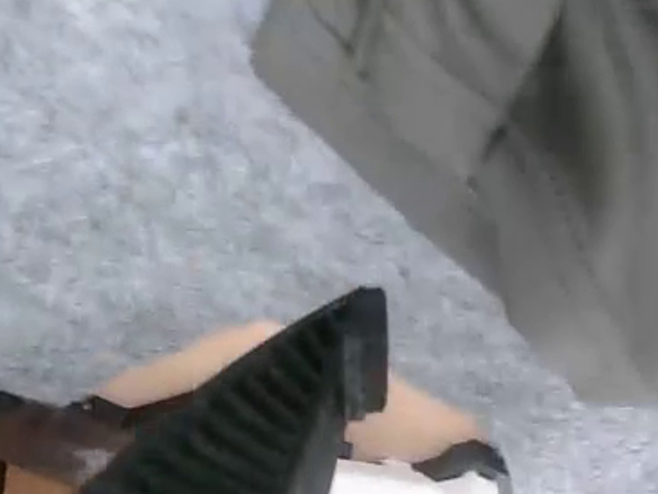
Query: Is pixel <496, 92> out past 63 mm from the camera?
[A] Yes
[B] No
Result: A
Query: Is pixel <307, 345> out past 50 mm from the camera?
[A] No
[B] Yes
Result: B
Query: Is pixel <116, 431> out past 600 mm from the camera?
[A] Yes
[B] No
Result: B
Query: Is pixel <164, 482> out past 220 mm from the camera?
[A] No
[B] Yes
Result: A
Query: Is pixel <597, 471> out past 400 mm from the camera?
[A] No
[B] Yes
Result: A
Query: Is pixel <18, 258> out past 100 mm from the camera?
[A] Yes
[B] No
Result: A
